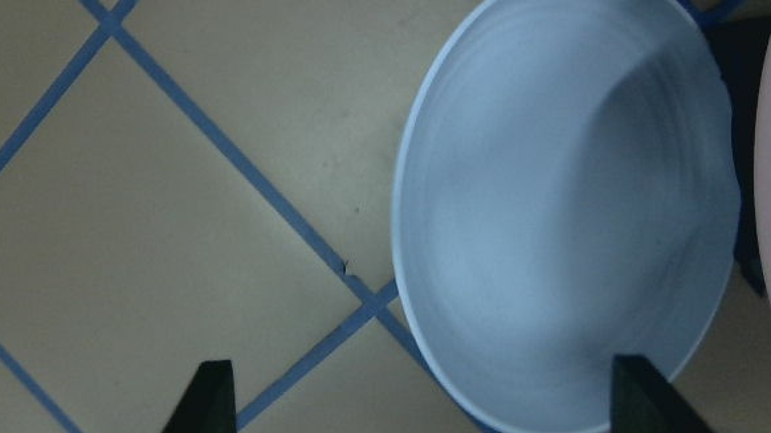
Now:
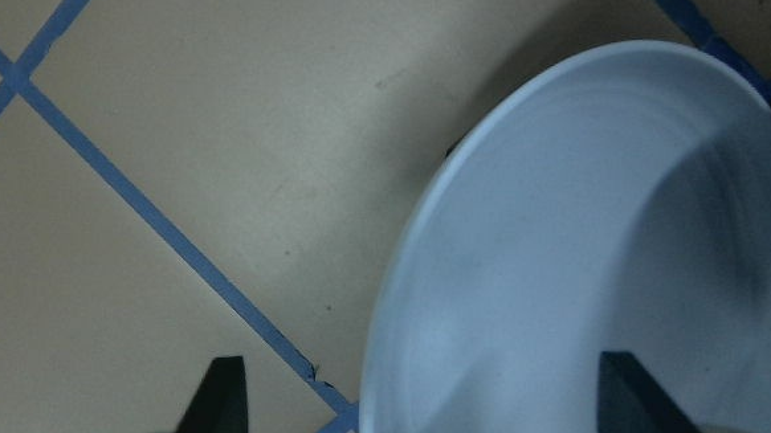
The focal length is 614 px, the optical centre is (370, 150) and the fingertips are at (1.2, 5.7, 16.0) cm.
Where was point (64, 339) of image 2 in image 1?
[141, 243]
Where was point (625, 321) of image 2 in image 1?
[587, 200]
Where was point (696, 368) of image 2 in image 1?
[648, 241]
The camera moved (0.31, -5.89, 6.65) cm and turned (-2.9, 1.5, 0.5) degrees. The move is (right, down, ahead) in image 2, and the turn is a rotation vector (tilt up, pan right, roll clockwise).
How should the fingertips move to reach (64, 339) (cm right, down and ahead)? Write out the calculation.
Match in image 1: (141, 243)
Lens distortion: small
Without the rotation = (141, 243) rotated by (2.9, -1.5, -0.5) degrees = (125, 214)
Disparity in y = 214 - 339 = -125 px
Pixels from centre = 214 - 150 = 64 px
Depth = (focal length × move down - pixels from centre × move ahead) / disparity = (614 × (-5.89) - 64 × 6.65) / (-125) = (-3616.46 - 425.6) / (-125) = -4042.06 / (-125) = 32.3 cm
Right of the camera = (x - centre x) × depth / focal length = (64 - 370) × 32.3 / 614 = -16.1 cm
Down from the camera = (y - centre y) × depth / focal length = (339 - 150) × 32.3 / 614 = 9.9 cm
Offset = (right, down, depth) - fingertips = (-16.1, 9.9, 32.3) - (1.2, 5.7, 16.0) = (-17.3, 4.2, 16.3) cm
Would the fingertips close on that exact spot? no
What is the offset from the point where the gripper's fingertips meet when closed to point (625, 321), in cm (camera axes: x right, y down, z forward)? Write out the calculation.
Match in image 1: (587, 200)
Lens distortion: small
Without the rotation = (587, 200) rotated by (2.9, -1.5, -0.5) degrees = (569, 167)
Disparity in y = 167 - 321 = -154 px
Pixels from centre = 167 - 150 = 17 px
Depth = (focal length × move down - pixels from centre × move ahead) / disparity = (614 × (-5.89) - 17 × 6.65) / (-154) = (-3616.46 - 113.05) / (-154) = -3729.51 / (-154) = 24.2 cm
Right of the camera = (x - centre x) × depth / focal length = (625 - 370) × 24.2 / 614 = 10.1 cm
Down from the camera = (y - centre y) × depth / focal length = (321 - 150) × 24.2 / 614 = 6.7 cm
Offset = (right, down, depth) - fingertips = (10.1, 6.7, 24.2) - (1.2, 5.7, 16.0) = (8.9, 1.0, 8.2) cm
Would the fingertips close on that exact spot? no
